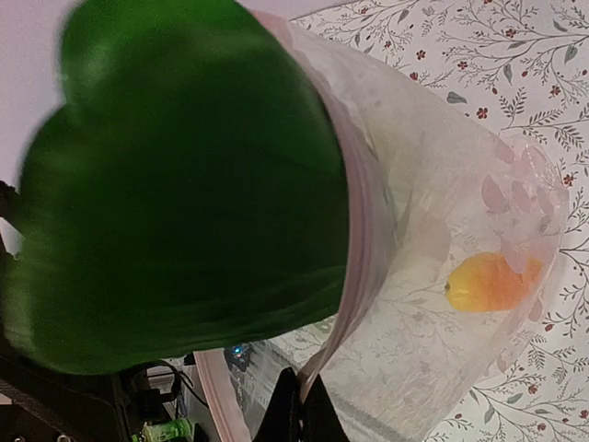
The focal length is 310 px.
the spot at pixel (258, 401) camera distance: 0.616 m
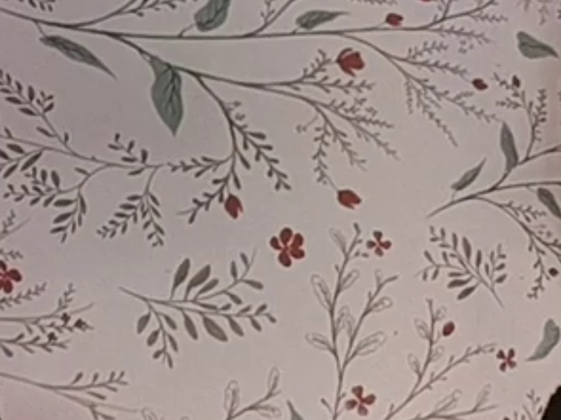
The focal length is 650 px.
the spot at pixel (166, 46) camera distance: 0.305 m
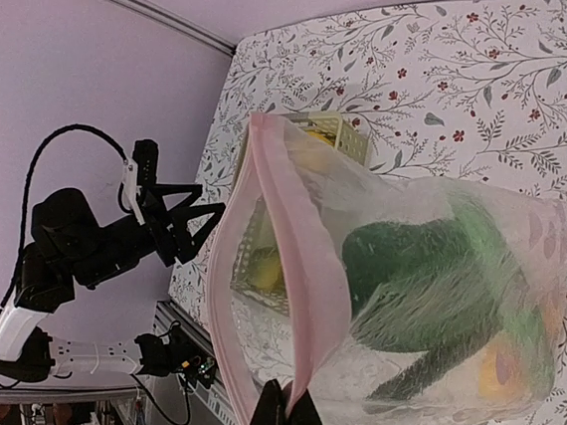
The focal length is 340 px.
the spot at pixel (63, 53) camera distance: 0.591 m
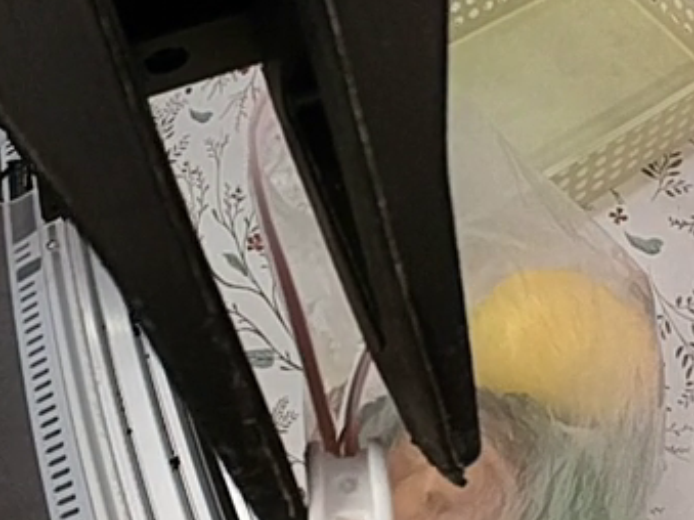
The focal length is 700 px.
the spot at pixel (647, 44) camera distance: 0.513 m
